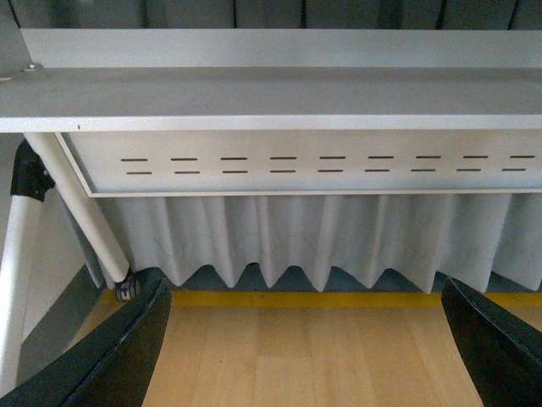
### distance from camera to the spot at <270, 292>?
87.6 cm

### Is distance camera to the spot at <341, 200> smaller than 100 cm? Write 1 for yes and 0 for no.
1

### Am I right that the spot at <344, 209> is closer to the camera than the spot at <177, 83>, or not? Write 1 for yes and 0 for no.
0

### Work out how far the spot at <41, 65> is from the camera's viewpoint.
56.9 cm

### Could you estimate how far the spot at <93, 238> is from the camera?
66.9 cm

### Tell me how far into the scene the spot at <286, 366> sits, measured from the camera.
71.0 cm

